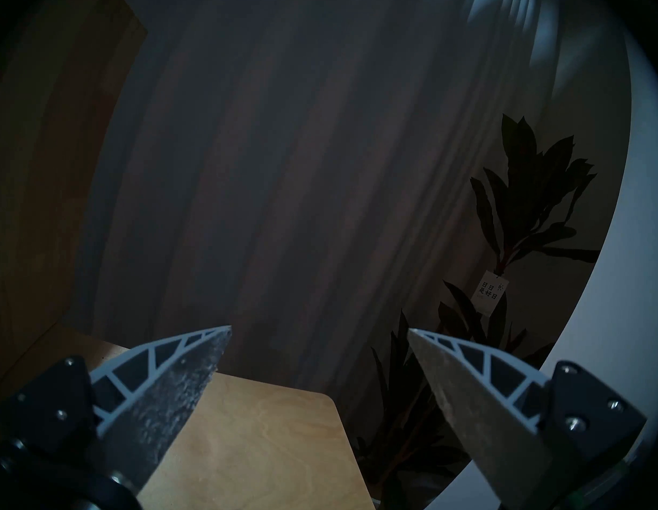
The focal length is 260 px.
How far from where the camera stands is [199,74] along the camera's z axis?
0.694m

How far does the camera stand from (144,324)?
2.623ft

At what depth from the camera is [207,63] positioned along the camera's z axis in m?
0.693

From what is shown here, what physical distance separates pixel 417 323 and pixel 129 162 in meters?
1.174

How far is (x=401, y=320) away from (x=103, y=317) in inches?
41.27

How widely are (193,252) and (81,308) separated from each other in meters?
0.454

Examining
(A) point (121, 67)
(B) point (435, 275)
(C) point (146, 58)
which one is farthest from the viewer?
(B) point (435, 275)

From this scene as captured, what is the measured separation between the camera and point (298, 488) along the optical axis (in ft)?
0.809

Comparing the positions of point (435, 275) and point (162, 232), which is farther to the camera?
point (435, 275)

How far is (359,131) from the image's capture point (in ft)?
2.759

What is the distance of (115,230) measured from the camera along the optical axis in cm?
71.3

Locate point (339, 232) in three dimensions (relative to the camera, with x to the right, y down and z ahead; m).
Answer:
(0.037, -0.077, 0.889)

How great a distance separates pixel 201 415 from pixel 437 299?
38.76 inches

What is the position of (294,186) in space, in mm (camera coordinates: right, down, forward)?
(-107, -218, 822)

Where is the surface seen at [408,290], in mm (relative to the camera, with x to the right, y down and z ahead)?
(309, 137, 1014)

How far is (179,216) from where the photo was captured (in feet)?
2.487

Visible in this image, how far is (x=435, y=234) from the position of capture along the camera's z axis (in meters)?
1.002

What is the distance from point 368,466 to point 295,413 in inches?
33.67

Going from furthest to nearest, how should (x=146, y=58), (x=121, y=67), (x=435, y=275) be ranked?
(x=435, y=275) > (x=146, y=58) > (x=121, y=67)

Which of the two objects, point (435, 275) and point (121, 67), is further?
point (435, 275)

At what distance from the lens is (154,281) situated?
0.779m

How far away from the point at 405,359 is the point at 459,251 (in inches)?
19.13

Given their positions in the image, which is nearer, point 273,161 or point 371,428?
point 273,161
